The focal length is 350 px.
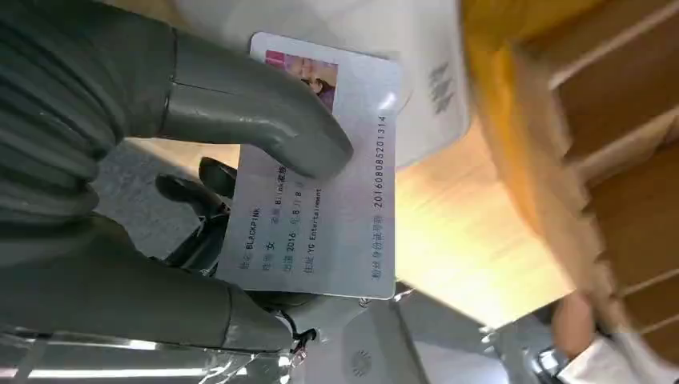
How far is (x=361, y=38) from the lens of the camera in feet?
0.465

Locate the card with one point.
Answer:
(352, 216)

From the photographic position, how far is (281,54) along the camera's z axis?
13.6cm

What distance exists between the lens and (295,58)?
137mm
